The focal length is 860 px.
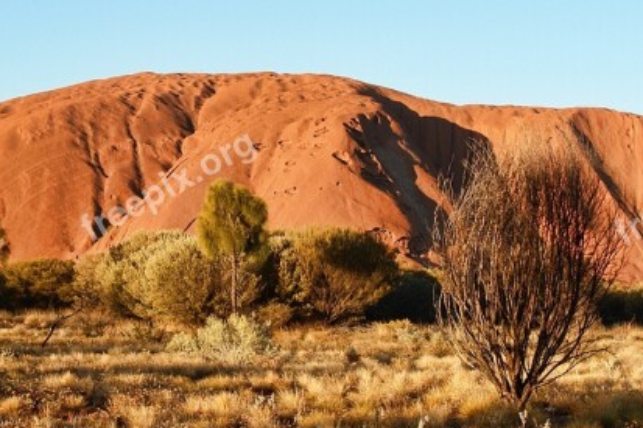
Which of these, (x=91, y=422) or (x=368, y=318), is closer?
(x=91, y=422)

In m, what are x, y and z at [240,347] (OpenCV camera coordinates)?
(-2.06, 3.42, 21.82)

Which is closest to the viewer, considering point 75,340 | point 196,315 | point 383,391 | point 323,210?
point 383,391

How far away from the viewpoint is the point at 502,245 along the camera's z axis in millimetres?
11793

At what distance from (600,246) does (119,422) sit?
7.02 meters

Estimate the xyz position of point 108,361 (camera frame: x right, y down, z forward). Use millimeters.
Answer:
(-4748, 3306, 18764)

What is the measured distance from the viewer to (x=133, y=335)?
31.0 m

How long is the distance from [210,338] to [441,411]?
1311cm

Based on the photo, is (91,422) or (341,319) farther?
(341,319)

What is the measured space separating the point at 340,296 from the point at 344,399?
2332 cm

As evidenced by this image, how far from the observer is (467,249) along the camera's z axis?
39.5 ft

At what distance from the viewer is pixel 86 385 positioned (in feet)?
47.5

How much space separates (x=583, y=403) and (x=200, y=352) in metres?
12.5

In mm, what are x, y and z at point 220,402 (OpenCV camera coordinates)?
(-1511, 2819, 12745)

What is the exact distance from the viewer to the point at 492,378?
12.8 meters

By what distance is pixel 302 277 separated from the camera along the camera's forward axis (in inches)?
1439

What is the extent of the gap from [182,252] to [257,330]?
36.2 ft

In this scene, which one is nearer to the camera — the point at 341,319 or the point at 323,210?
the point at 341,319

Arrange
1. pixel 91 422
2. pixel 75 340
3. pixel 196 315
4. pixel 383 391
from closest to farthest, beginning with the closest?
pixel 91 422, pixel 383 391, pixel 75 340, pixel 196 315

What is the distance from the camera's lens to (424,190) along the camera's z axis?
79497mm

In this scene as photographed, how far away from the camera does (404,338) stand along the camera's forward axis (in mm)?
27815

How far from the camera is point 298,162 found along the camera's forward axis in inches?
3036

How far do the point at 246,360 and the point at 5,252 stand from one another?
2268 centimetres
